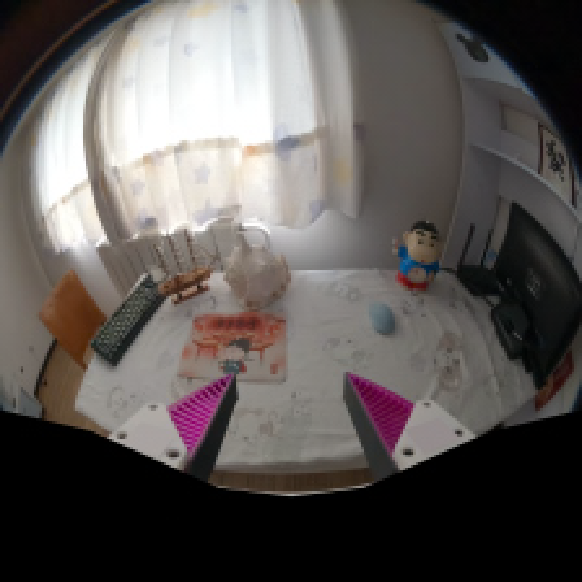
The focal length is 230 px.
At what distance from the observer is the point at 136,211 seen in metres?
0.79

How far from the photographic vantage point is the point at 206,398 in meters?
0.11

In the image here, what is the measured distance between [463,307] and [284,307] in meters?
0.59

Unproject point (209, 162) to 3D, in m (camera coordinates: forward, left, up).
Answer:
(0.697, 0.300, 0.466)

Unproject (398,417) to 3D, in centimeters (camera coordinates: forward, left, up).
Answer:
(8.7, -5.1, -6.0)

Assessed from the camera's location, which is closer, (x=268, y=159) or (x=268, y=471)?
(x=268, y=471)

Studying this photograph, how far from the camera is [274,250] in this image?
101.1 centimetres

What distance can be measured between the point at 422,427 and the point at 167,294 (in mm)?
677

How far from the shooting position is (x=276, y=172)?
0.66 m

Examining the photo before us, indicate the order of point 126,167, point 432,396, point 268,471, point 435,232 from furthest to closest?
1. point 126,167
2. point 435,232
3. point 432,396
4. point 268,471

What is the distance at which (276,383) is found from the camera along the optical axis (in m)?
0.46

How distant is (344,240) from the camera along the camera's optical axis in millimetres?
948

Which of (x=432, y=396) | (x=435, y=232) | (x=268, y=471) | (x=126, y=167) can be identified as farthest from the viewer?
(x=126, y=167)

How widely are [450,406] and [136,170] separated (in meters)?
1.30

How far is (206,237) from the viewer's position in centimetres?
84.2

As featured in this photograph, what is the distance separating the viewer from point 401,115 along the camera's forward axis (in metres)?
0.56

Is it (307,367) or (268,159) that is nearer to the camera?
(307,367)

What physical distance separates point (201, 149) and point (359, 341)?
2.635ft

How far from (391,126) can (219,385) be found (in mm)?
906

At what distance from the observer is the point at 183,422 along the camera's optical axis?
83 mm

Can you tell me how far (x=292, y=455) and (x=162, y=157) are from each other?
0.96 m

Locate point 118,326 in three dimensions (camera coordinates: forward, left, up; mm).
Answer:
(518, 511, -107)

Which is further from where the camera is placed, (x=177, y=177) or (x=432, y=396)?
(x=177, y=177)
